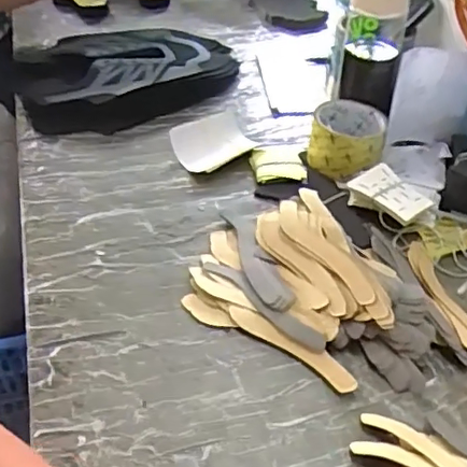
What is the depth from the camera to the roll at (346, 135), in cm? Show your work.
Opposite edges: (345, 99), (345, 180)
Actual span parallel to the image plane ≈ 9.8 cm
Span in pixels = 180 - 99 = 81 px
Focal length ≈ 620 px
Depth = focal length · actual span / span in pixels = 620 · 9.8 / 81 = 75.0 cm
